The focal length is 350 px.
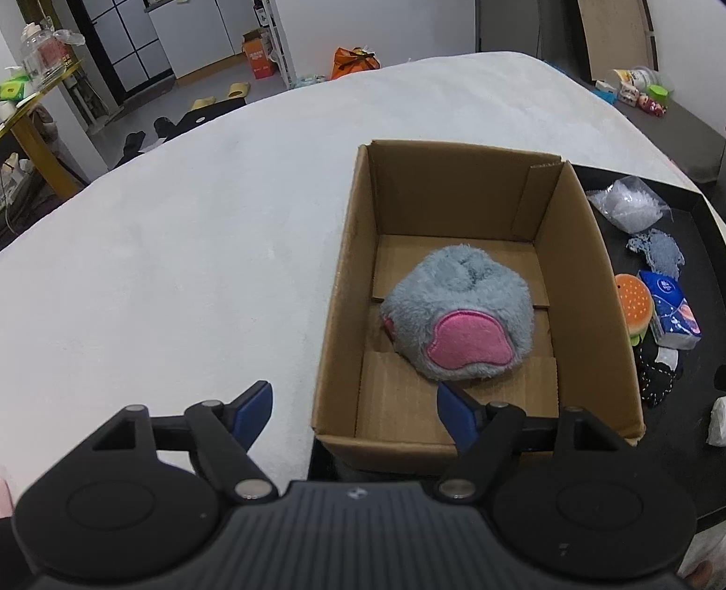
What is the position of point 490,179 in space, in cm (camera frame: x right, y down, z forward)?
(9.0, -8.1, 22.5)

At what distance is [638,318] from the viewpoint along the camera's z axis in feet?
0.642

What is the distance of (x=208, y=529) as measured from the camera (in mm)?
44

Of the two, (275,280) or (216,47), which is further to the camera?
(216,47)

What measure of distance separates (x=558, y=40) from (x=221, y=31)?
2.203m

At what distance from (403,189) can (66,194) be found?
113.7 cm

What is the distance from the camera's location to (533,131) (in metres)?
0.371

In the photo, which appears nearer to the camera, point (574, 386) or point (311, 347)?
point (574, 386)

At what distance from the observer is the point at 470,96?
0.432m

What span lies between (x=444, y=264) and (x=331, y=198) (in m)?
0.182

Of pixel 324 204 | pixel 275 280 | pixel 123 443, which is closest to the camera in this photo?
pixel 123 443

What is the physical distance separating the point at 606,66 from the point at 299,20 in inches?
43.12

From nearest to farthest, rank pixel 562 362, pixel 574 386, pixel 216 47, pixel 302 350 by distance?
pixel 574 386, pixel 562 362, pixel 302 350, pixel 216 47

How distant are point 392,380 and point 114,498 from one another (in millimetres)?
184

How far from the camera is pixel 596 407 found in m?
0.148

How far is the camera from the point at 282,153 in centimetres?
40.8

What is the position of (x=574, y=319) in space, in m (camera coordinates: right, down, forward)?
(0.131, 0.014, 0.188)

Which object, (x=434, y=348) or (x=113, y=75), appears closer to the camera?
(x=434, y=348)

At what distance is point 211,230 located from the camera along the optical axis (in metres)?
0.347

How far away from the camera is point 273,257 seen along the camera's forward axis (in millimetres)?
311

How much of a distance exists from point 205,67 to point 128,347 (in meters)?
2.471

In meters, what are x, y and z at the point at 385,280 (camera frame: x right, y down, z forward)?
(0.017, -0.011, 0.257)

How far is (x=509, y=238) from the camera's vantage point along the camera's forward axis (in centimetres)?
26.5
